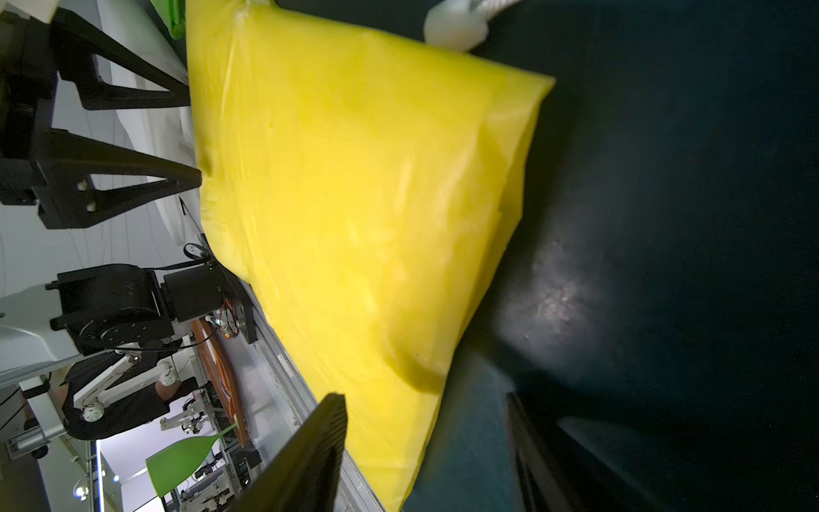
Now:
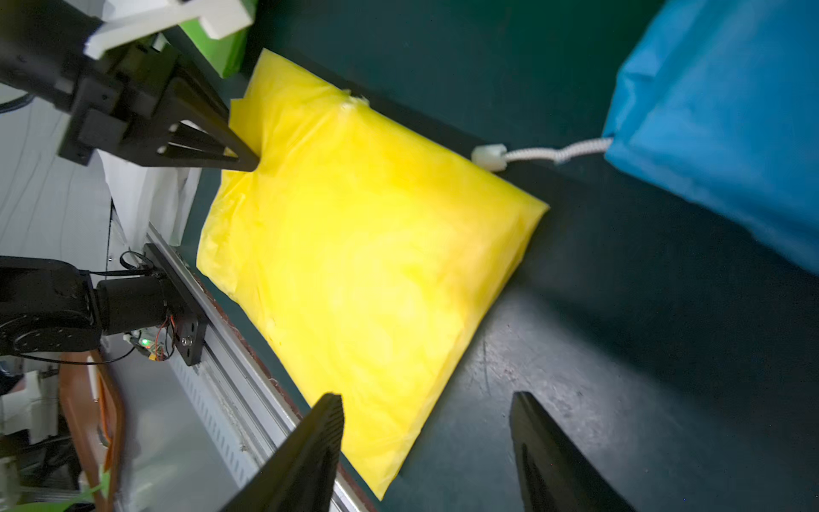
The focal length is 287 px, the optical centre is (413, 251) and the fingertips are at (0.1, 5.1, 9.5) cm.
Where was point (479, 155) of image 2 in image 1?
[434, 21]
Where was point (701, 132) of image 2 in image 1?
out of view
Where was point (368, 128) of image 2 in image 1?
[263, 38]
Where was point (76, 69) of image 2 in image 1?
out of view
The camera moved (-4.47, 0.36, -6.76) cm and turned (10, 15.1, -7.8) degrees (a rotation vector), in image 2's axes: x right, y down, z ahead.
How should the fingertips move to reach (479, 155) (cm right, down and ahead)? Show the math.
In image 1: (434, 21)
Lens distortion: small
With the camera's turn undone = (434, 21) rotated by (-10, -15.1, 7.8) degrees = (384, 93)
Shift in x = 384 - 479 = -95 px
Pixels from centre = 384 - 413 = -29 px
Depth = (focal length * move right - pixels from centre * move ahead) / shift = (287 * (-4.47) - (-29) * (-6.76)) / (-95) = (-1282.89 - 196.04) / (-95) = -1478.93 / (-95) = 15.6 cm
Right of the camera ≈ 3.5 cm
Down from the camera ≈ -4.9 cm
Offset = (right, down, depth) - fingertips = (3.5, -4.9, 15.6) - (0.1, 5.1, 9.5) = (3.4, -10.0, 6.1) cm
Between the fingers? no
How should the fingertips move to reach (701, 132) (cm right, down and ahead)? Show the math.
In image 1: out of view, so can't triangulate
Depth by eye ≈ 9.8 cm
Right of the camera ≈ 9.8 cm
Down from the camera ≈ -3.8 cm
Offset = (right, down, depth) - fingertips = (9.8, -3.8, 9.8) - (0.1, 5.1, 9.5) = (9.7, -8.9, 0.3) cm
Between the fingers? no
